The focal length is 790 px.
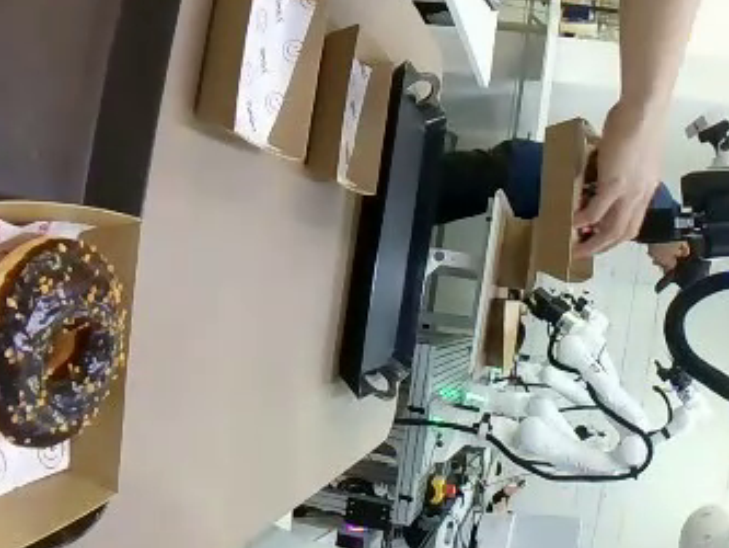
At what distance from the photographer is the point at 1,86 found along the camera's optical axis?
0.327 meters

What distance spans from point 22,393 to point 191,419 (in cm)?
25.4

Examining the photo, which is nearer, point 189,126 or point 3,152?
point 3,152

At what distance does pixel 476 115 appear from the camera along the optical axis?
4328 mm

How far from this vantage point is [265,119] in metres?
0.606

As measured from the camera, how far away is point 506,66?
429.7cm

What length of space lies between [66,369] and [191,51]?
9.32 inches

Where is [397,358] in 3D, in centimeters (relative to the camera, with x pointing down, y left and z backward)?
(11.5, -4.5, -108.1)

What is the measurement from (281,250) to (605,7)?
4.197 m

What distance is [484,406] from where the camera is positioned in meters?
2.907

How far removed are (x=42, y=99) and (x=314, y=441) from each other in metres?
0.580

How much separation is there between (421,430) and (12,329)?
2.428 m

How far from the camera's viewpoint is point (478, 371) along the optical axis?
2641mm

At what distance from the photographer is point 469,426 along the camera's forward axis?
2.800m

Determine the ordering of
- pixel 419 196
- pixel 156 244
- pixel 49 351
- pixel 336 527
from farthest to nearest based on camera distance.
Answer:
pixel 336 527 > pixel 419 196 > pixel 156 244 > pixel 49 351

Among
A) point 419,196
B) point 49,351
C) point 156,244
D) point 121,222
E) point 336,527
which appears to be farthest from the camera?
point 336,527

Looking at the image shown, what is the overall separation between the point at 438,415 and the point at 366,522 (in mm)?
473

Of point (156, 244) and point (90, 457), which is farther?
point (156, 244)

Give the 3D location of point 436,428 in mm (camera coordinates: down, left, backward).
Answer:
(539, -251, -2734)

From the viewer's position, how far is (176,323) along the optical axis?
1.717ft

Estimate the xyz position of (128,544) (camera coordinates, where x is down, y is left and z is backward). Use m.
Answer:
(0.171, 0.154, -0.476)

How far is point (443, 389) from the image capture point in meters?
2.897

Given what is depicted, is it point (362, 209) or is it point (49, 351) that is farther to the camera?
point (362, 209)
